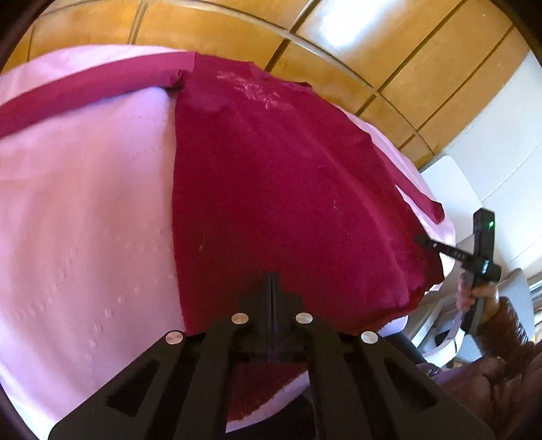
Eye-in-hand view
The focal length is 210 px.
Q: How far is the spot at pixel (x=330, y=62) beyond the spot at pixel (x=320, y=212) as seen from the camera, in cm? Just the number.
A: 26.3
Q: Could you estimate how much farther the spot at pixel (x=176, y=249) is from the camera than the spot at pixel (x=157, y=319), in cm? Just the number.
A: 2.8
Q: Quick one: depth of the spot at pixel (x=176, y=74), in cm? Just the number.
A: 19.6
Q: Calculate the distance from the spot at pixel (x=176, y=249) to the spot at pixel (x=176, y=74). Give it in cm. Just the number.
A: 23.1
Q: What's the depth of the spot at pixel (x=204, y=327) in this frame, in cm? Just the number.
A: 10.3
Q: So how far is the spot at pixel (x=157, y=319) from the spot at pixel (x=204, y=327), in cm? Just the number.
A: 2.7
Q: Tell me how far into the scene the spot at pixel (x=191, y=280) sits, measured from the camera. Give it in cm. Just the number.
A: 11.5
